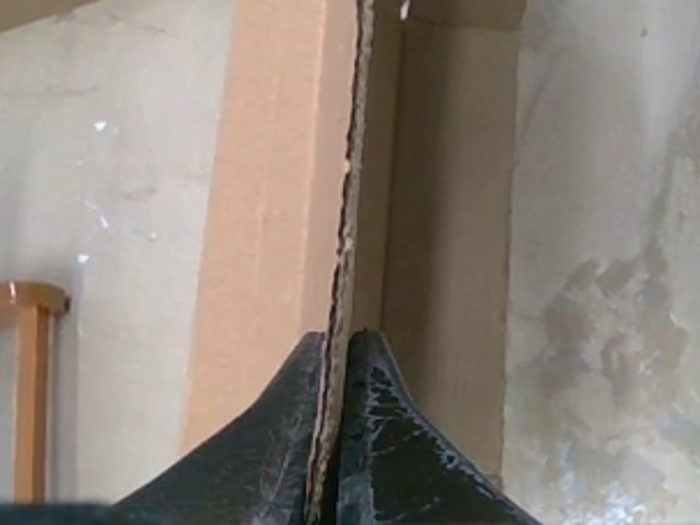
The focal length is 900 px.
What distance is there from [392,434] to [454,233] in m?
0.212

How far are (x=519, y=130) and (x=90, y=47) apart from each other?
0.264 meters

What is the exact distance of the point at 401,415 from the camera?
0.349ft

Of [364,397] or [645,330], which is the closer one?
[364,397]

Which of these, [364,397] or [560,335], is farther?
[560,335]

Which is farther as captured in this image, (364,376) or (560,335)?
(560,335)

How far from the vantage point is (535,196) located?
0.340 m

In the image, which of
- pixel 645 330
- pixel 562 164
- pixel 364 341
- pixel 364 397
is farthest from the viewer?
pixel 562 164

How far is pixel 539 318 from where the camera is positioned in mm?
331

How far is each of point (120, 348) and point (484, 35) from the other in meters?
0.237

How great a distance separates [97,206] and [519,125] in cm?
23.1

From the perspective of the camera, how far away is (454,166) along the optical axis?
1.006 feet

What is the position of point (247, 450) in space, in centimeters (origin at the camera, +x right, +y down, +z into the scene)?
(-1.1, 1.9, 9.5)

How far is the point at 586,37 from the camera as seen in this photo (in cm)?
34.1

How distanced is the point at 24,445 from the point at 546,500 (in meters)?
0.242

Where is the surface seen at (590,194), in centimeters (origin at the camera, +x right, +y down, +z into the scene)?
(9.0, -2.5, 32.9)

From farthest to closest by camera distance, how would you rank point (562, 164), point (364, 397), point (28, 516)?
point (562, 164) → point (364, 397) → point (28, 516)

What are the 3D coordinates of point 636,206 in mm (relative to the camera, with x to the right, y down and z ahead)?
(104, -20, 319)

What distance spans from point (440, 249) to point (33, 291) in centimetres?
22.8

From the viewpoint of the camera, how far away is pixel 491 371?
32.4 cm

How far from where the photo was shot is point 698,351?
0.981 feet

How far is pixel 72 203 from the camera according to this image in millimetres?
479

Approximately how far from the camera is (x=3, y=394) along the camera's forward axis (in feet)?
1.567
